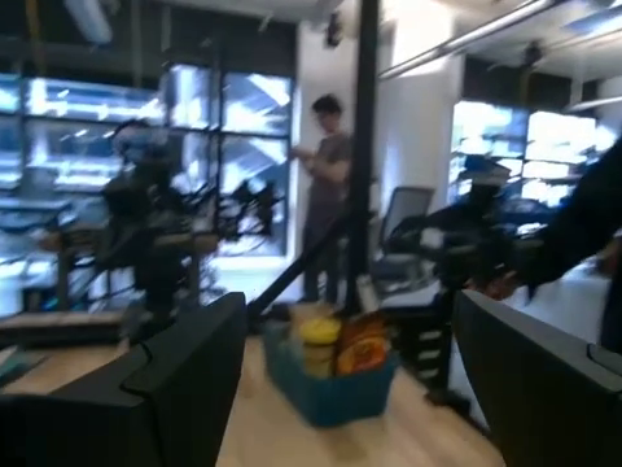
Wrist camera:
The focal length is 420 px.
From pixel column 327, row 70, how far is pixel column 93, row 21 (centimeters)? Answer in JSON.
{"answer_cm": 231.4}

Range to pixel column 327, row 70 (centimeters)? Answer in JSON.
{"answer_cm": 459.8}

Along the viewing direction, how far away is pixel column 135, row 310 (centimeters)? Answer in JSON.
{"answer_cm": 75.1}

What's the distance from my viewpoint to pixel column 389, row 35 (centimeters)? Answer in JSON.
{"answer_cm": 449.9}

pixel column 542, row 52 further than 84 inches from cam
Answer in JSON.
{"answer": true}

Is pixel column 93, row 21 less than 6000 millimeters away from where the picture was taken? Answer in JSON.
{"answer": true}

